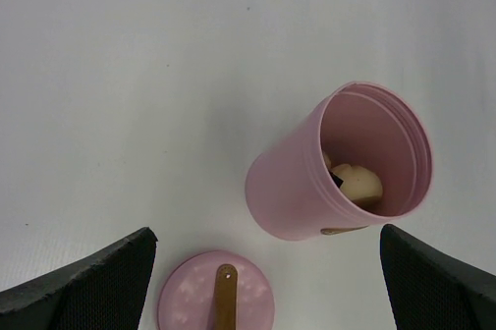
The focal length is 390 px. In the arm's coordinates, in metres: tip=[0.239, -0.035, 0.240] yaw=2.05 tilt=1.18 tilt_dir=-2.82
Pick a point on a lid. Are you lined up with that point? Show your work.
Lid: pixel (215, 311)
Spot straight below the gripper: (182, 269)
Gap right in the image ≈ 0.029 m
Gap up in the image ≈ -0.037 m
Image right, in the arm's axes = (cos(yaw), sin(yaw)) = (cos(2.05), sin(2.05)) = (-0.461, 0.887)
Image up, in the arm's axes = (-sin(yaw), cos(yaw)) = (-0.887, -0.461)
Move = gap right · image right + gap up · image up = 0.029 · (-0.461, 0.887) + (-0.037) · (-0.887, -0.461) = (0.019, 0.043) m
Target = tip + move = (0.239, -0.035) + (0.019, 0.043) = (0.258, 0.008) m
Distance to move = √(0.019² + 0.043²) = 0.047 m
Lined up (within 0.02 m)? 0.047 ≥ 0.02, so no
